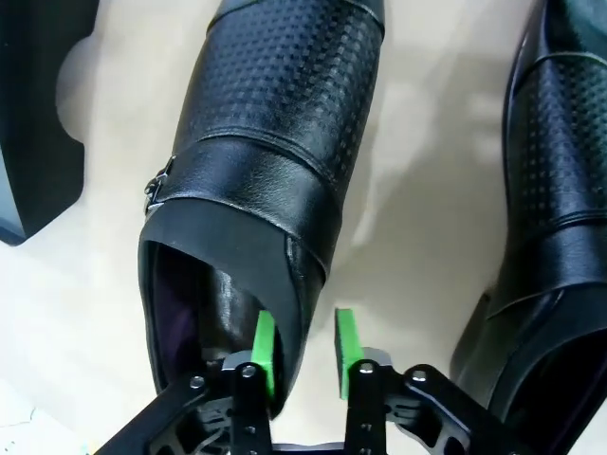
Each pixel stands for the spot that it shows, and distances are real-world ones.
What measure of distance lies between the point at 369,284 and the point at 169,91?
0.540 ft

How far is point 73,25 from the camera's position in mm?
156

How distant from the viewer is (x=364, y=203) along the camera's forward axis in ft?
0.591

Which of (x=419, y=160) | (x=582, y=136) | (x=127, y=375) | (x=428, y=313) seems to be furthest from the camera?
(x=127, y=375)

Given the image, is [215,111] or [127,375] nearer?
[215,111]

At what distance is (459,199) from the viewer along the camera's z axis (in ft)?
0.554

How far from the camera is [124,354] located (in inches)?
10.30

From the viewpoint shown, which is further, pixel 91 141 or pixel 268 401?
pixel 91 141

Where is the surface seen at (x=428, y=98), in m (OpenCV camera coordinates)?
(0.063, -0.069, 0.156)

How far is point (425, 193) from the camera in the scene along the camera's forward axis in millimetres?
172

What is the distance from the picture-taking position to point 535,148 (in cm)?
11.7

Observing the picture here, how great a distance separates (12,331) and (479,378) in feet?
1.620

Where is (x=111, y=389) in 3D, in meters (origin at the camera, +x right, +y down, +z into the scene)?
(-0.196, 0.157, 0.288)

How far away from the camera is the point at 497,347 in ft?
0.392

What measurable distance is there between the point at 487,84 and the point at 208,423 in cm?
19.2

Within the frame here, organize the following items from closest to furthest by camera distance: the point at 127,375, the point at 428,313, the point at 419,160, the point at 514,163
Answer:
the point at 514,163 → the point at 419,160 → the point at 428,313 → the point at 127,375

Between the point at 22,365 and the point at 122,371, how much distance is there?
0.800ft

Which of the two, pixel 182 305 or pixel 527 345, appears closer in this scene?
pixel 527 345

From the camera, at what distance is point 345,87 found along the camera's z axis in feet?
0.410

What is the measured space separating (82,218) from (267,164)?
7.63 inches

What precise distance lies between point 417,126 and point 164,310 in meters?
0.149

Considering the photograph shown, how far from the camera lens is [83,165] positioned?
209 mm

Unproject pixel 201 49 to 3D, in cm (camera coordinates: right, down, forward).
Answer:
(-4.8, -8.8, 14.2)
